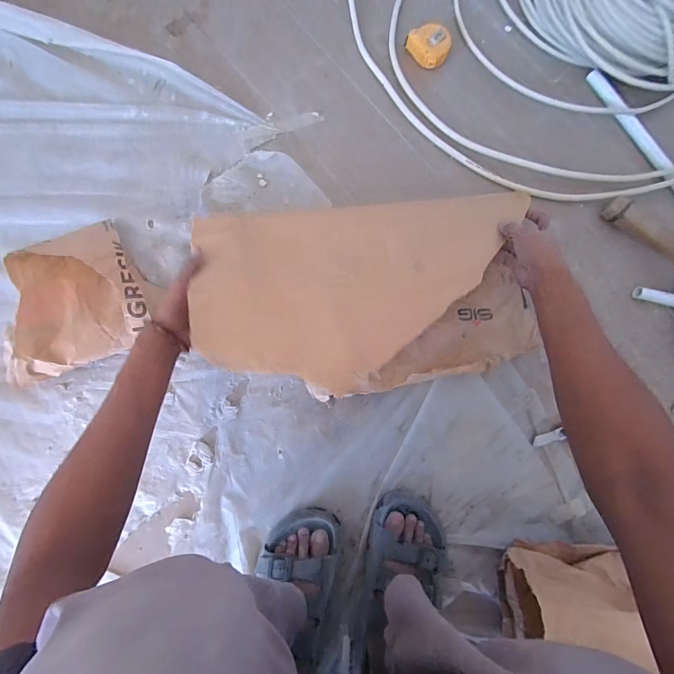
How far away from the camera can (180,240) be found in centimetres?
55.8

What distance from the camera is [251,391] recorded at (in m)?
0.537

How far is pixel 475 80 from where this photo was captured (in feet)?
1.992

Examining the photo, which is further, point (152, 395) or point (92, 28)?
point (92, 28)

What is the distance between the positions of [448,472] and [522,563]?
139mm

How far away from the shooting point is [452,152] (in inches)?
23.31

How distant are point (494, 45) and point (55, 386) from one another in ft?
3.178

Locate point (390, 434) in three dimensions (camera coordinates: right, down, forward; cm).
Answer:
(8.6, 15.7, 54.0)

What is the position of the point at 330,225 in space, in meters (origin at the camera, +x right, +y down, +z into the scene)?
(-0.009, -0.165, 0.497)

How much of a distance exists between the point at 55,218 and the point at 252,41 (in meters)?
0.463

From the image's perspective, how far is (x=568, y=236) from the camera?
0.594 m

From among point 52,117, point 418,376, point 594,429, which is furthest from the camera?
point 52,117

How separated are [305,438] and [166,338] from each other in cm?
25.6

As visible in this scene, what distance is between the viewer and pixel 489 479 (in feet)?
1.727

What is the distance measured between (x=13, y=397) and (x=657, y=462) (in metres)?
0.798

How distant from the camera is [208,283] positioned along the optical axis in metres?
0.415

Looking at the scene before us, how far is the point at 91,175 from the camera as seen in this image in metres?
0.565

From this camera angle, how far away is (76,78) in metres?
0.578

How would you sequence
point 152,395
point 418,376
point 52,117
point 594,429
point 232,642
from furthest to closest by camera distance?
1. point 52,117
2. point 418,376
3. point 152,395
4. point 594,429
5. point 232,642

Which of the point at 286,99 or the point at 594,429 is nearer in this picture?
the point at 594,429

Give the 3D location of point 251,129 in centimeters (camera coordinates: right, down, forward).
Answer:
(-15.0, -36.2, 58.4)

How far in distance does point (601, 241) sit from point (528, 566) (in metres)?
0.540

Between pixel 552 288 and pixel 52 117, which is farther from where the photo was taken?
pixel 52 117
